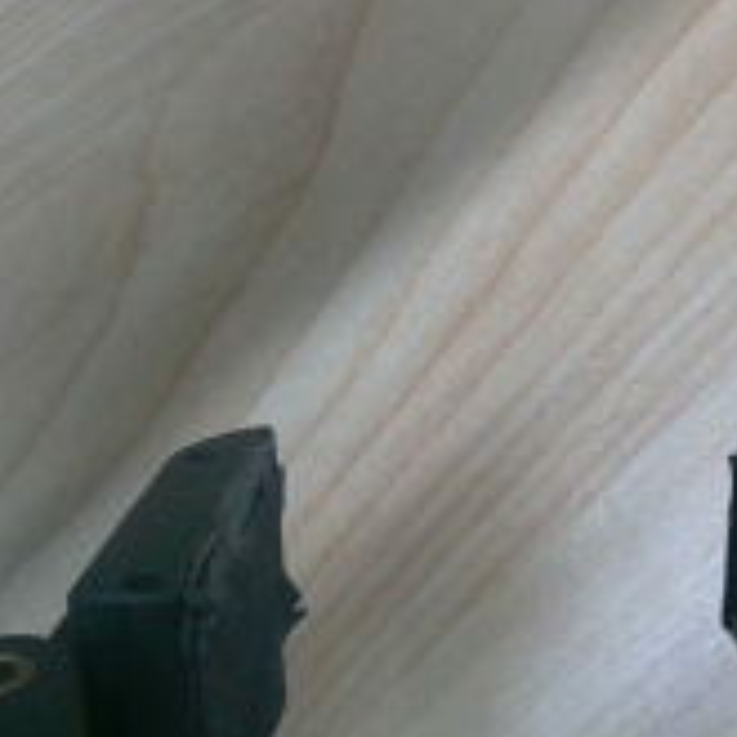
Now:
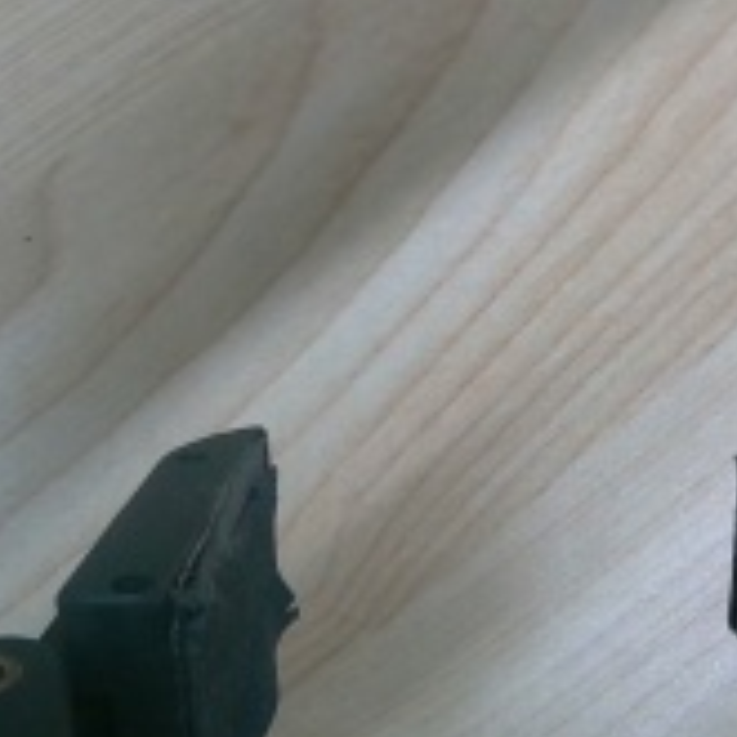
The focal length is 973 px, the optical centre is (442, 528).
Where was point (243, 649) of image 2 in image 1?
on the gripper
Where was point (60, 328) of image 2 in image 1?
out of view
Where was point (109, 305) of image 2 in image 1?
out of view
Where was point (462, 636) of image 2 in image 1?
out of view
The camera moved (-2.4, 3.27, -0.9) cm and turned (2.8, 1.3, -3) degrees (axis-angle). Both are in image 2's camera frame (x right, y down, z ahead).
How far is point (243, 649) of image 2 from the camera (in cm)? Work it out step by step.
Same point in image 1: it moves with the camera, so can't triangulate
Depth ≈ 9.2 cm
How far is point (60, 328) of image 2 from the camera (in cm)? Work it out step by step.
Same point in image 1: out of view, so can't triangulate
Depth ≈ 14.6 cm
